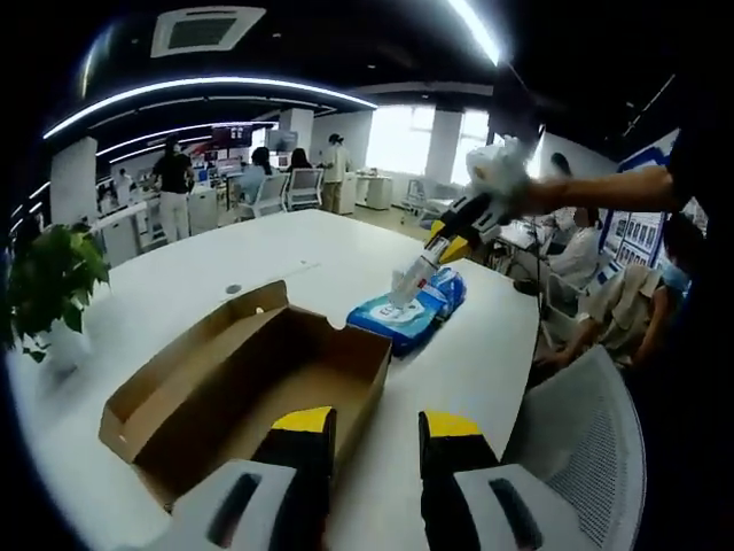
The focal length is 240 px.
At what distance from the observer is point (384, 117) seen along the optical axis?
391.6 centimetres

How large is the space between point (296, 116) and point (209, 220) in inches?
140.24

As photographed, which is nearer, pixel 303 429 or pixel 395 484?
pixel 303 429

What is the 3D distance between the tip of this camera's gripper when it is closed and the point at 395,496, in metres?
0.177

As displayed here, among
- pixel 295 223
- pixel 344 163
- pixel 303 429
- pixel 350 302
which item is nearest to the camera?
pixel 303 429

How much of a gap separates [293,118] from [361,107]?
5.003 ft

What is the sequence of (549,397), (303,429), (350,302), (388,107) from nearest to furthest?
1. (303,429)
2. (549,397)
3. (350,302)
4. (388,107)

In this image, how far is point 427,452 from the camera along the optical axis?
78 mm

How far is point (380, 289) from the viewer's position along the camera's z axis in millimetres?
563

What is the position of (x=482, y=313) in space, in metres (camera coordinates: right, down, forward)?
(0.242, 0.034, 0.525)

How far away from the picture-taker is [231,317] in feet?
1.221

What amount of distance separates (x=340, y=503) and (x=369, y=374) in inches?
6.90

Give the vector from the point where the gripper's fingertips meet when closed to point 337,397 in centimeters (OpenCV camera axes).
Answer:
(-5.0, 7.9, 17.4)

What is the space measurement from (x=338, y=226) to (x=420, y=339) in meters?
0.709

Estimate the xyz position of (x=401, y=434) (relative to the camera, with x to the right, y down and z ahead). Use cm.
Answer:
(3.0, 16.8, 26.7)

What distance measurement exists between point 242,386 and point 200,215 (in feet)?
9.247

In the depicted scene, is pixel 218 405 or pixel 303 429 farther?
pixel 218 405

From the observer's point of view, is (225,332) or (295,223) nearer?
(225,332)

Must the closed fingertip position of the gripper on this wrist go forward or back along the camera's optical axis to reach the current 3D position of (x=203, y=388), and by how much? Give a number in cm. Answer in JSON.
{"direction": "forward", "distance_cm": 6.5}

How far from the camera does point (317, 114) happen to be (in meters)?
4.450

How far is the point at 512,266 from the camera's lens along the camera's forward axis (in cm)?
173.4

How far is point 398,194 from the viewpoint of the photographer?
4.457m

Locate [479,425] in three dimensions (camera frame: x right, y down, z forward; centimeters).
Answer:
(14.1, 17.4, 28.1)

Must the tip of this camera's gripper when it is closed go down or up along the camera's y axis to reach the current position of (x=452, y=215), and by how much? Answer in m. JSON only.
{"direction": "up", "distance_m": 0.170}

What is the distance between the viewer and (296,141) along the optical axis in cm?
288.5

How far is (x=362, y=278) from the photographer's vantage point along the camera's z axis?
1.969 ft

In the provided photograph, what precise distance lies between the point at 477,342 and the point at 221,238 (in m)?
0.898
